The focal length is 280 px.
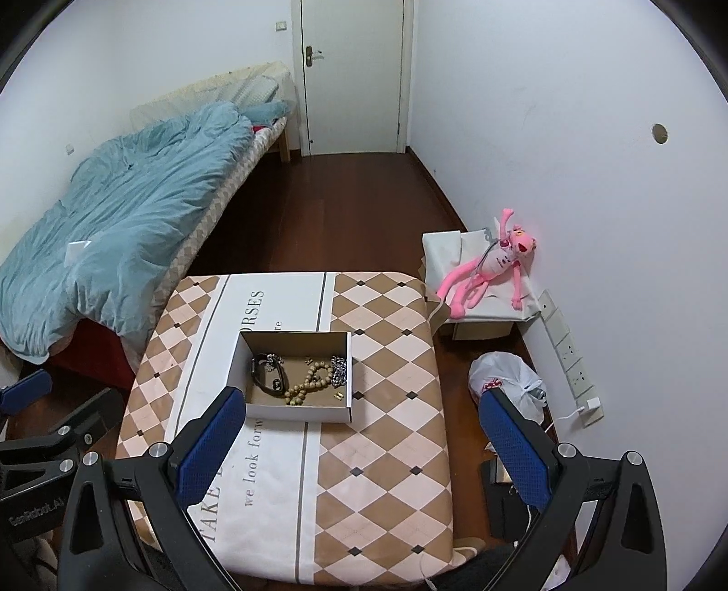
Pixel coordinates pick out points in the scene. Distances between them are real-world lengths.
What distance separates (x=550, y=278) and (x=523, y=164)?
1.313ft

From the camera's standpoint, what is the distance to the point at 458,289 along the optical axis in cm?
87.1

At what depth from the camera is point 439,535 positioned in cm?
26.4

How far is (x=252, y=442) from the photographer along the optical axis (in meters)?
0.353

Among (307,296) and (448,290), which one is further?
(448,290)

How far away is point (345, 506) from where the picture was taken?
29.7 cm

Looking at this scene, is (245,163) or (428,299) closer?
(428,299)

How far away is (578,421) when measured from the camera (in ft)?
1.861

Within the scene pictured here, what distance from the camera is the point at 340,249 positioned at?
53.92 inches

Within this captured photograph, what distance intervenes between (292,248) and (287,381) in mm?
1047

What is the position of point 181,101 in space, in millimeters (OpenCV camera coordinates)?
(-1490, -1636, 1537)

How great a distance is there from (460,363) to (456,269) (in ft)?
1.072

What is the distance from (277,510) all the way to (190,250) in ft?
2.345

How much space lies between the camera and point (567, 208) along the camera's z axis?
2.008 feet

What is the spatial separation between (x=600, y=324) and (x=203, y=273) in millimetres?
1594

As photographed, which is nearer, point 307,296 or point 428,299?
point 307,296

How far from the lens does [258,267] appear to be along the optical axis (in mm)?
1284

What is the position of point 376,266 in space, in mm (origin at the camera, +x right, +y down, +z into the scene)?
(55, -134, 1289)

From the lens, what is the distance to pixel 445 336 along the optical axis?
1002 millimetres

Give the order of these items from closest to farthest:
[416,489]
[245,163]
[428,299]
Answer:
1. [416,489]
2. [428,299]
3. [245,163]

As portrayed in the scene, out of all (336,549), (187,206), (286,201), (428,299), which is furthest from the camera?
(286,201)

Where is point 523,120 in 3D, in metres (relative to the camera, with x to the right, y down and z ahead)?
(0.538, -0.602, 0.705)

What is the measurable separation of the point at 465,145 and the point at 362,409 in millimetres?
1326
